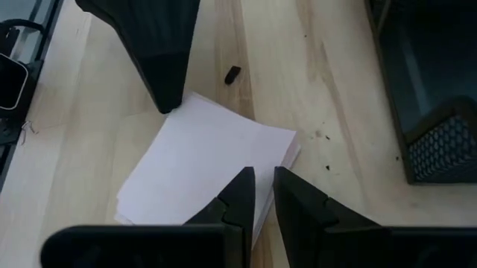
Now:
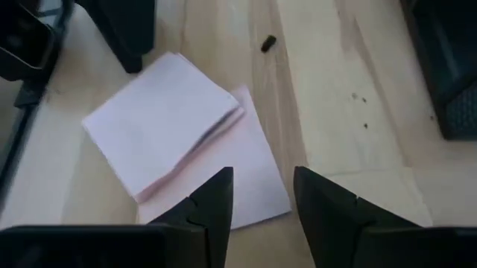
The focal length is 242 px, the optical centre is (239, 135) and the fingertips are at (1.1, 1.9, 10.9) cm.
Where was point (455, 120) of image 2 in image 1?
[417, 165]
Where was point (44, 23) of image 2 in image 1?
[17, 61]
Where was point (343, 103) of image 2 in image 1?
[306, 143]
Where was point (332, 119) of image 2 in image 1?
[293, 160]
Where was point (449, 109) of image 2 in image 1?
[415, 150]
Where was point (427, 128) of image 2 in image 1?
[392, 171]
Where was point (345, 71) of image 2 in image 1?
[309, 104]
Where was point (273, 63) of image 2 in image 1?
[237, 98]
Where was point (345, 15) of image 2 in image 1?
[312, 38]
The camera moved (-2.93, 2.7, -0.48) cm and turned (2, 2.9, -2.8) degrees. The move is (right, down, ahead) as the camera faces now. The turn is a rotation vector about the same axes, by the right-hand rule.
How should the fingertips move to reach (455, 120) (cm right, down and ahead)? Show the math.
Same point in image 1: (417, 165)
Lens distortion: small
With the camera's turn undone = (417, 165) rotated by (-2, -2.9, 2.8) degrees = (398, 181)
Shift in y = 181 - 120 = 61 px
Pixels from centre = 181 - 135 = 46 px
Depth = (focal length * move down - pixels from centre * move ahead) / shift = (242 * 2.7 - 46 * (-0.48)) / 61 = (653.4 - (-22.08)) / 61 = 675.48 / 61 = 11.1 cm
Right of the camera = (x - centre x) * depth / focal length = (455 - 239) * 11.1 / 242 = 9.9 cm
Down from the camera = (y - centre y) * depth / focal length = (120 - 135) * 11.1 / 242 = -0.7 cm
From the fingertips = (right, down, depth) - fingertips = (9.9, -0.7, 11.1) - (1.1, 1.9, 10.9) = (8.8, -2.6, 0.2) cm
Would the fingertips close on that exact spot? no
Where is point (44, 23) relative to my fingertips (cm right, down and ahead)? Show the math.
Same point in image 1: (17, 61)
Lens distortion: small
With the camera's turn undone = (17, 61) rotated by (-2, -2.9, 2.8) degrees = (0, 55)
Shift in x = 0 - 44 = -44 px
Pixels from centre = 0 - 239 = -239 px
Depth = (focal length * move right - pixels from centre * move ahead) / shift = (242 * (-2.93) - (-239) * (-0.48)) / (-44) = (-709.06 - 114.72) / (-44) = -823.78 / (-44) = 18.7 cm
Right of the camera: about -15.3 cm
Down from the camera: about -8.8 cm
From the fingertips = (right, down, depth) - fingertips = (-15.3, -8.8, 18.7) - (1.1, 1.9, 10.9) = (-16.4, -10.7, 7.8) cm
Would the fingertips close on that exact spot? no
